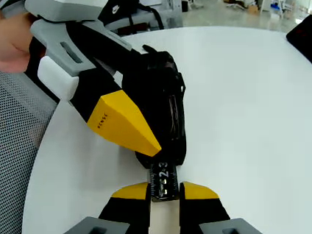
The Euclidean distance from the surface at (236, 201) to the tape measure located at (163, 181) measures 73 mm.
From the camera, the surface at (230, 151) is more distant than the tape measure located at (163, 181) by 32 mm.
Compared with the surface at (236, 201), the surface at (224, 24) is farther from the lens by 2065 mm.
